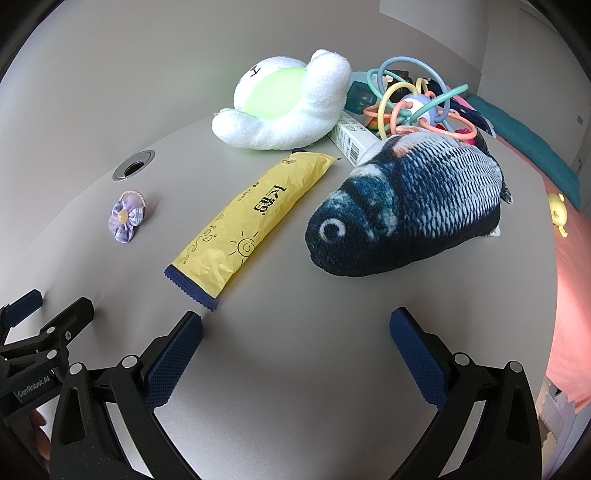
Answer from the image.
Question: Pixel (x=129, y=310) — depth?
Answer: 119 mm

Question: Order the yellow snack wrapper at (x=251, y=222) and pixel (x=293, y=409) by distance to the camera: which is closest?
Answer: pixel (x=293, y=409)

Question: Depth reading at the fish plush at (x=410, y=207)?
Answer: 96 mm

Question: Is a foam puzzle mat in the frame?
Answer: no

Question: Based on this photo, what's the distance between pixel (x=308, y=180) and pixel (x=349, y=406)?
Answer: 149 mm

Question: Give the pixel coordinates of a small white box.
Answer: (x=351, y=140)

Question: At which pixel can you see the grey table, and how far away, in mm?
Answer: (x=296, y=351), 109 mm

